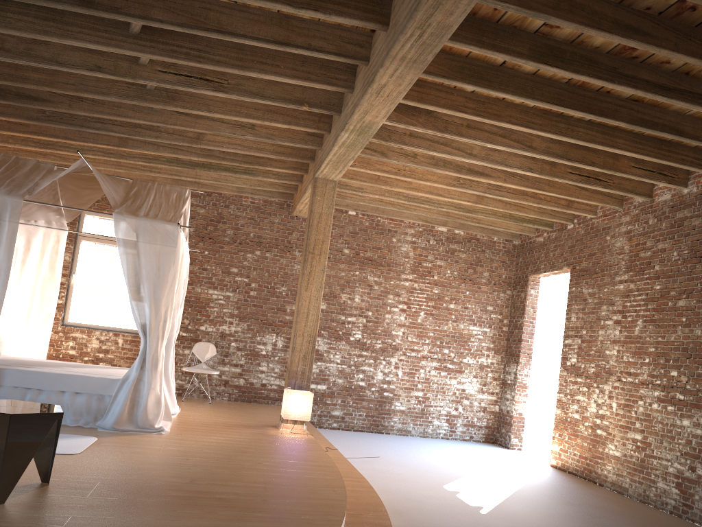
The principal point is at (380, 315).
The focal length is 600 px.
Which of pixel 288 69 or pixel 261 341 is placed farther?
pixel 261 341

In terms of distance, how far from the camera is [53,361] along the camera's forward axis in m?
7.13

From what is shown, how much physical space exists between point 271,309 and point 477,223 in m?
3.73

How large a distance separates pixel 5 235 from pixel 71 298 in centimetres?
366

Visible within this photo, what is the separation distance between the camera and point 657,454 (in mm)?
6945

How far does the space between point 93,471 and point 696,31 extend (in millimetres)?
5234

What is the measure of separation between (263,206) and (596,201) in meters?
5.16

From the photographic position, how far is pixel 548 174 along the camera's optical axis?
7263mm

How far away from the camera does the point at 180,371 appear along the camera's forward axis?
9509 millimetres

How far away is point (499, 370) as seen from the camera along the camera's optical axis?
10921mm

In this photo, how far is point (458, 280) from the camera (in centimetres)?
1076

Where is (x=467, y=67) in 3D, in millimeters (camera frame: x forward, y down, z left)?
(5110, -2096, -724)

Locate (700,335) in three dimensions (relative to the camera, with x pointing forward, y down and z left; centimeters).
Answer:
(656, 22, -346)

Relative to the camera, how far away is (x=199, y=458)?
5.07 m

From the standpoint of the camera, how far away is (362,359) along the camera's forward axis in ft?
33.7

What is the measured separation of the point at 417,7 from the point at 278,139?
370cm

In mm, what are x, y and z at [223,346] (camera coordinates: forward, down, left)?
(9689, 497, 2518)

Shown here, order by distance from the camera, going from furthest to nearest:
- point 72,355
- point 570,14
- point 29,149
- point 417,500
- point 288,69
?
1. point 72,355
2. point 29,149
3. point 417,500
4. point 288,69
5. point 570,14

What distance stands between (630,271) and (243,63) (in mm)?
5405

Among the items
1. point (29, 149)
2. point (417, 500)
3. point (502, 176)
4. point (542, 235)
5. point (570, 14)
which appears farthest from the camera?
point (542, 235)

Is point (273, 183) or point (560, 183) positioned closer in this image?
point (560, 183)

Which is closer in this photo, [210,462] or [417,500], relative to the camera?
[210,462]

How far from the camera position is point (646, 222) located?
767 cm
